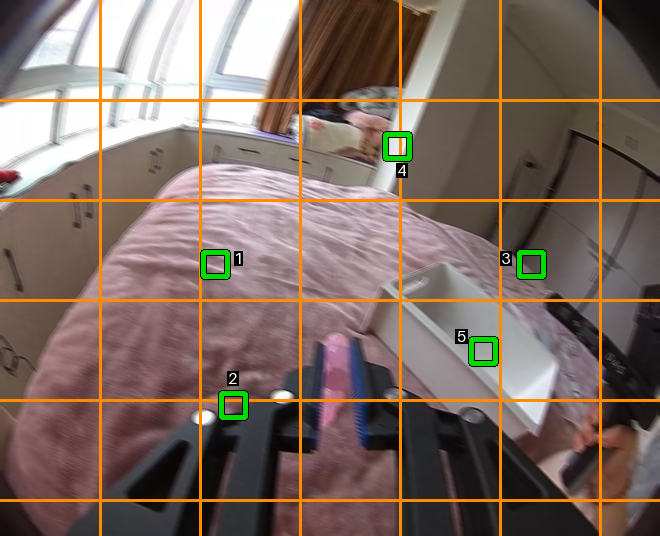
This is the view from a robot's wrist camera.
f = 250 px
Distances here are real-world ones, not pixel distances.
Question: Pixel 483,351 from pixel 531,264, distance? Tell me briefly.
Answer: Around 2437 millimeters.

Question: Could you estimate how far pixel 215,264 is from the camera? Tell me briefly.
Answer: Depth: 376 millimeters.

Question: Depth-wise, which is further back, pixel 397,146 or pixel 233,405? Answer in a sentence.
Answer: My answer is pixel 397,146.

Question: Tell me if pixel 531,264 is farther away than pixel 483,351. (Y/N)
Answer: Y.

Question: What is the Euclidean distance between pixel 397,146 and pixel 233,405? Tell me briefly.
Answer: Just about 1679 millimeters.

